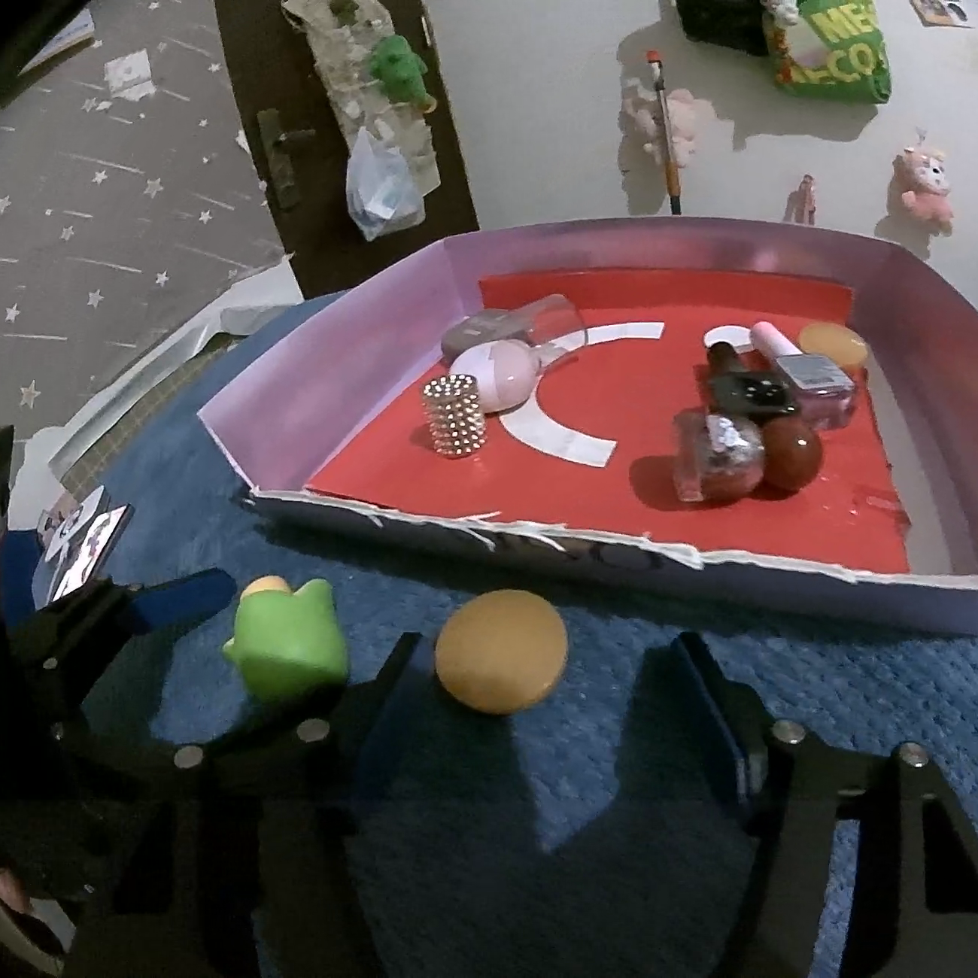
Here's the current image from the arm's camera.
**After a left-right flip of the image, is the silver bead cylinder near [457, 418] to the left or right of the brown ball?
(A) left (B) right**
B

**If the flat tan disc and the silver bead cylinder near [457, 418] swapped places, would the flat tan disc look smaller to the camera afterward?
(A) no (B) yes**
B

**Compared with panning right, does panning the camera left carry less or more chance of the brown ball blocking the middle of the view?
(A) more (B) less**
B

**A time-of-flight sensor at the camera times light round trips. Which gives the longer round trip: the flat tan disc or the silver bead cylinder near [457, 418]?
(A) the flat tan disc (B) the silver bead cylinder**
B

